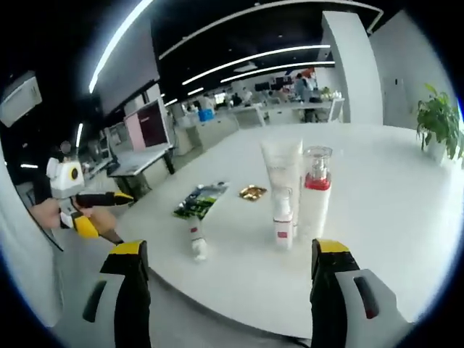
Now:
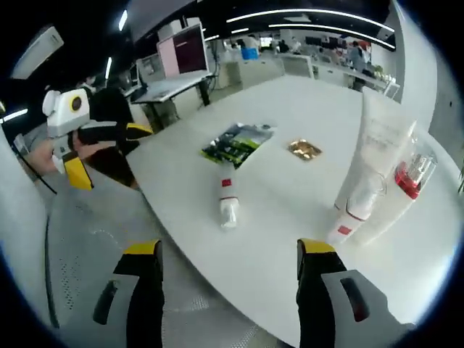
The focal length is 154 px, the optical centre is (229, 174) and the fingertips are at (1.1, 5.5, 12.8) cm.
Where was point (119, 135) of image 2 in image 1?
[109, 202]
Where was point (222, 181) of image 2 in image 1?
[191, 229]
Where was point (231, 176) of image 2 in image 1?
[197, 225]
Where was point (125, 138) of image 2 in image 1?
[114, 203]
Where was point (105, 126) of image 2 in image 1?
[97, 194]
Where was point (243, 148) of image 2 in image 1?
[204, 204]
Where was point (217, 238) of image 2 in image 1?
[193, 269]
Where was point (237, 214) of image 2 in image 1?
[205, 249]
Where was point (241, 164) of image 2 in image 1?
[204, 216]
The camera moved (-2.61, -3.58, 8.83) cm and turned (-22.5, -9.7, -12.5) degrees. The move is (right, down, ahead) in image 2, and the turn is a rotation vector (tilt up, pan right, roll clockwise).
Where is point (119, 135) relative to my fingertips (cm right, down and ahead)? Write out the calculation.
Match in image 1: (109, 202)
Lens distortion: too large to triangulate
Estimated depth ≈ 20.5 cm
Right of the camera ≈ -18.6 cm
Down from the camera ≈ -6.6 cm
From the fingertips = (right, down, depth) − fingertips = (-18.6, -6.6, 20.5) − (1.1, 5.5, 12.8) = (-19.7, -12.1, 7.7) cm
Would the fingertips close on that exact spot? no
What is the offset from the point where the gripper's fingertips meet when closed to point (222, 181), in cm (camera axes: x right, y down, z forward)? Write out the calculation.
Match in image 1: (191, 229)
Lens distortion: too large to triangulate
Estimated depth ≈ 24.8 cm
Right of the camera = (x − centre x) × depth / focal length = (222 − 229) × 24.8 / 154 = -1.1 cm
Down from the camera = (y − centre y) × depth / focal length = (181 − 174) × 24.8 / 154 = 1.1 cm
From the fingertips = (right, down, depth) − fingertips = (-1.1, 1.1, 24.8) − (1.1, 5.5, 12.8) = (-2.2, -4.4, 12.0) cm
Would the fingertips close on that exact spot? no
